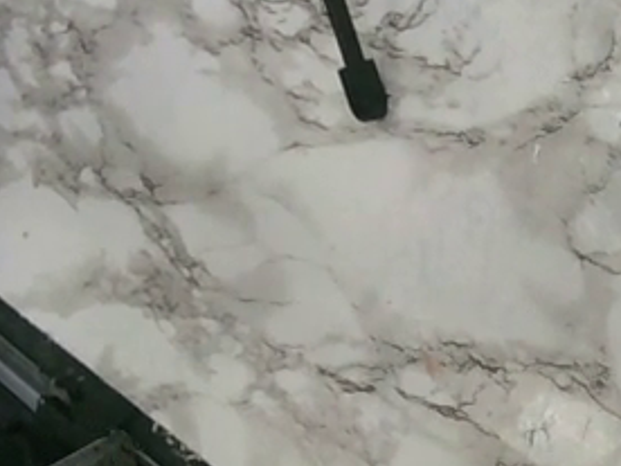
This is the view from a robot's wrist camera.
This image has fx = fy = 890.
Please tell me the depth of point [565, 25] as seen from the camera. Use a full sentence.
The estimated depth of point [565, 25] from the camera is 29.0cm.

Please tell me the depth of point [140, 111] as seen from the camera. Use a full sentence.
The estimated depth of point [140, 111] from the camera is 45.3cm.

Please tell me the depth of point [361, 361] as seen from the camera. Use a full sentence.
The estimated depth of point [361, 361] from the camera is 33.7cm.

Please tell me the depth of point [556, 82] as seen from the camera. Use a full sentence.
The estimated depth of point [556, 82] from the camera is 29.0cm.

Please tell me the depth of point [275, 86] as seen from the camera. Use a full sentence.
The estimated depth of point [275, 86] from the camera is 38.6cm.

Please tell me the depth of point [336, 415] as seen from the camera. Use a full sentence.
The estimated depth of point [336, 415] from the camera is 34.2cm.

